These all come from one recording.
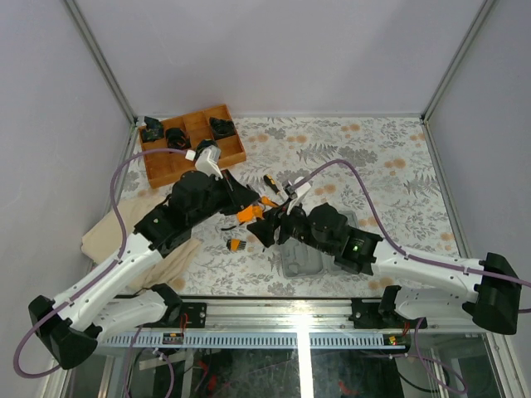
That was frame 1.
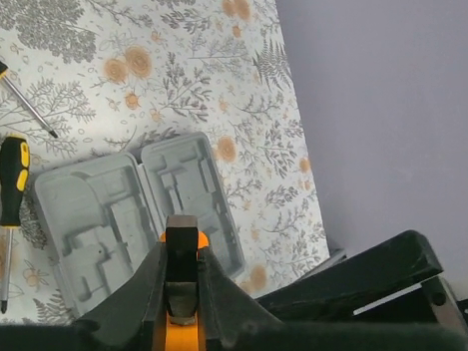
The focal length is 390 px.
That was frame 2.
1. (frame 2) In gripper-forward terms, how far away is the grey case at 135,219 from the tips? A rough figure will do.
The grey case at 135,219 is 18 centimetres ahead.
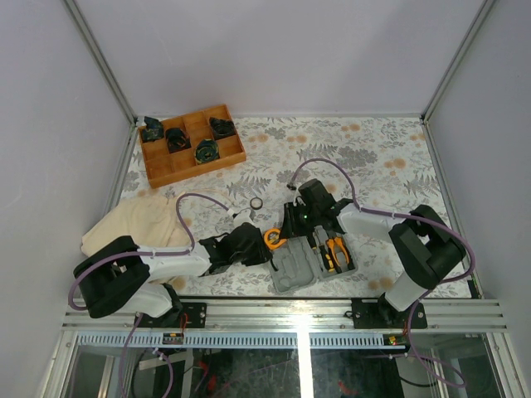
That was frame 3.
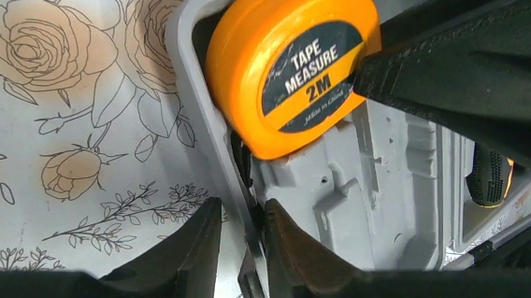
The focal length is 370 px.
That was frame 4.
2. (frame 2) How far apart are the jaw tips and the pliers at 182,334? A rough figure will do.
3 centimetres away.
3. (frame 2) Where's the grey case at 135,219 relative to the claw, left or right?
The answer is left.
